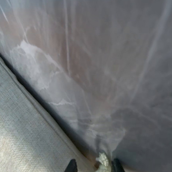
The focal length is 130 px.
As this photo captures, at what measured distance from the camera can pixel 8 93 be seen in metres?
0.130

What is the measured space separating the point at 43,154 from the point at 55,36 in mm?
86

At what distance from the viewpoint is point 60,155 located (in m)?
0.107

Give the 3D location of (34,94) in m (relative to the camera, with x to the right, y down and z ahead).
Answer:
(-0.054, 0.008, 0.143)

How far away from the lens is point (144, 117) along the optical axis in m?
0.056

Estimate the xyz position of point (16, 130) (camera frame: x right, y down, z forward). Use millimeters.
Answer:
(-59, 36, 116)

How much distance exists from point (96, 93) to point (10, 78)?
4.17 inches

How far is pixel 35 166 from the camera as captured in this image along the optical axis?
0.344ft

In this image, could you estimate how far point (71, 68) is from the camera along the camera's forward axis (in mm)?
75

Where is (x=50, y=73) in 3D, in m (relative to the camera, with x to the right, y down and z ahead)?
(-0.024, -0.008, 0.094)

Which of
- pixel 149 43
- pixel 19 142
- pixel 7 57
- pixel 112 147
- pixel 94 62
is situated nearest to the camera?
pixel 149 43

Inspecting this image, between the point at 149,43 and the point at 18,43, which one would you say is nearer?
the point at 149,43

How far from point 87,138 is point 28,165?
50 mm

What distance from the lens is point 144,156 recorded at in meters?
0.068

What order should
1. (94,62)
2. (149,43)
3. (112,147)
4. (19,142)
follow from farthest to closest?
(19,142)
(112,147)
(94,62)
(149,43)

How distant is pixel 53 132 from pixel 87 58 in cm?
8.0

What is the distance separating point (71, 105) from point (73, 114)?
0.010 meters

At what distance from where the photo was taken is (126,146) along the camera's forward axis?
0.248 ft

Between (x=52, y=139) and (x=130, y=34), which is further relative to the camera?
(x=52, y=139)

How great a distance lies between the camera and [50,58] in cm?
8.5

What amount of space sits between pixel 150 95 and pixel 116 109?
0.069 ft

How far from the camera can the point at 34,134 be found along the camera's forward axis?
0.114 metres
